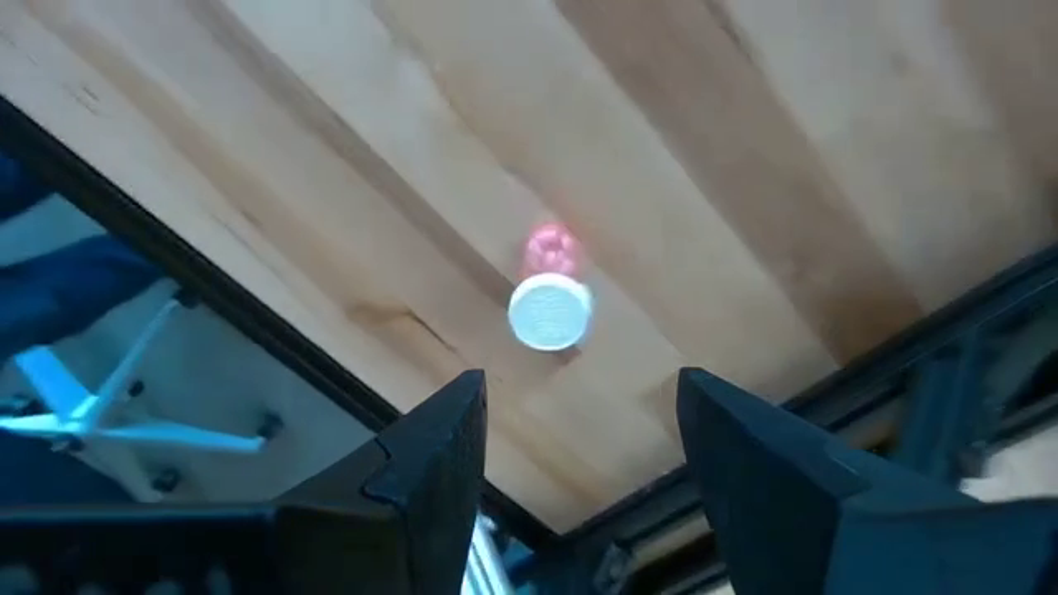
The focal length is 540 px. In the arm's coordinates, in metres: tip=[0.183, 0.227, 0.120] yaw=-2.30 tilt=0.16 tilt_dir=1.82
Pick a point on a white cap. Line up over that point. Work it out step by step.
White cap: pixel (549, 311)
Going straight down, the gripper lands at: (595, 192)
Gap right in the picture ≈ -0.014 m
Gap up in the picture ≈ -0.023 m
Picture right, in the arm's axes = (cos(yaw), sin(yaw)) = (cos(-2.30), sin(-2.30)) = (-0.666, -0.746)
Picture up, in the arm's axes = (-sin(yaw), cos(yaw)) = (0.746, -0.666)
Move = gap right · picture right + gap up · picture up = -0.014 · (-0.666, -0.746) + (-0.023) · (0.746, -0.666) = (-0.008, 0.026) m
Target = tip + move = (0.183, 0.227) + (-0.008, 0.026) = (0.175, 0.253) m
Distance to move = √((-0.008)² + 0.026²) = 0.027 m
Lined up before the move (within 0.02 m)? 0.027 ≥ 0.02, so no
